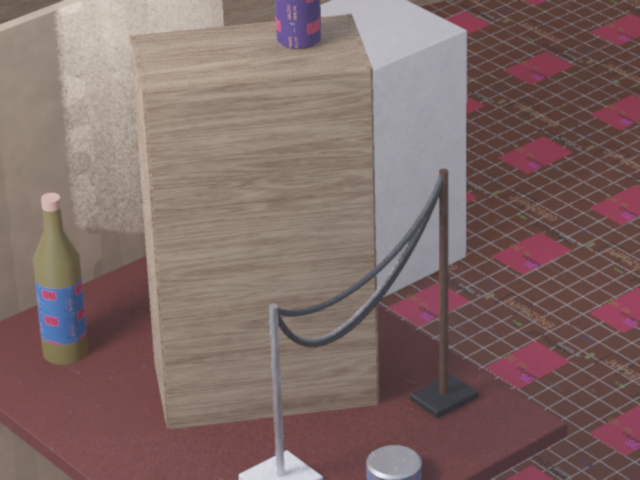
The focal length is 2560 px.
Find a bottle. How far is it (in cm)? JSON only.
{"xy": [59, 290], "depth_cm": 418.1}
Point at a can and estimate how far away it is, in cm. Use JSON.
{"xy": [394, 464], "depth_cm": 394.5}
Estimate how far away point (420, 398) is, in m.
4.124
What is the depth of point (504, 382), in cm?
529.6
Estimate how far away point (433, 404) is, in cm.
410.9
